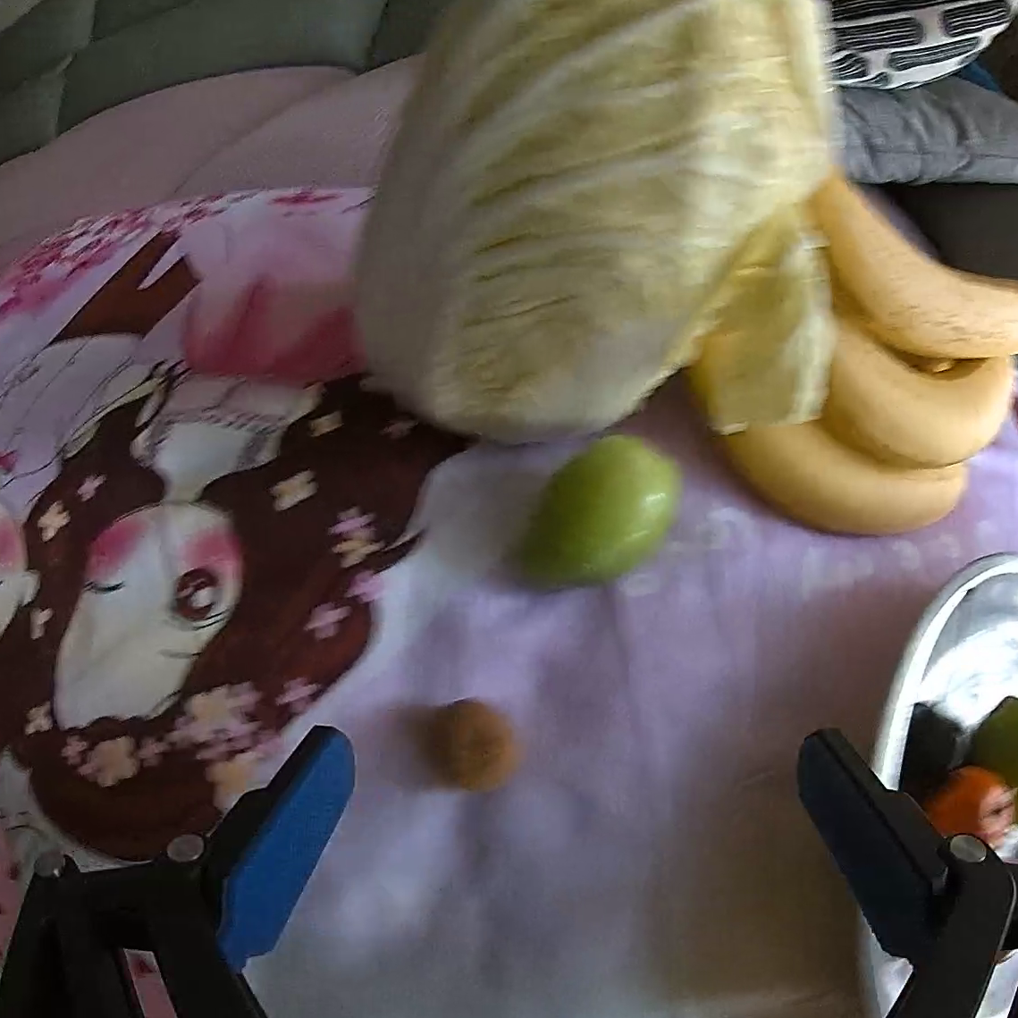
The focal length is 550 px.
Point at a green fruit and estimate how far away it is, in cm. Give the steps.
Location: (607, 510)
Edge pixels: (564, 585), (643, 442)
Size in the image = √((643 − 564)² + (585 − 442)²) = 163 px
Actual size ≈ 5.0 cm
Depth = focal length × actual size ÷ size in the image = 550 × 5.0 ÷ 163 = 16.9 cm
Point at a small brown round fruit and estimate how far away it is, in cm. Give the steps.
Location: (473, 740)
Edge pixels: (434, 759), (513, 732)
Size in the image = √((513 − 434)² + (759 − 732)²) = 83 px
Actual size ≈ 2.2 cm
Depth = focal length × actual size ÷ size in the image = 550 × 2.2 ÷ 83 = 14.6 cm
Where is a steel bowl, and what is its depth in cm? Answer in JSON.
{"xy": [1009, 627], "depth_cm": 19.0}
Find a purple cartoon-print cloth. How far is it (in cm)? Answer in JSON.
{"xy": [155, 539], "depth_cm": 15.2}
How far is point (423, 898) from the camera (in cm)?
12.8
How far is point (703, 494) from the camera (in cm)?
19.5
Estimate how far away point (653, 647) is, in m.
0.169
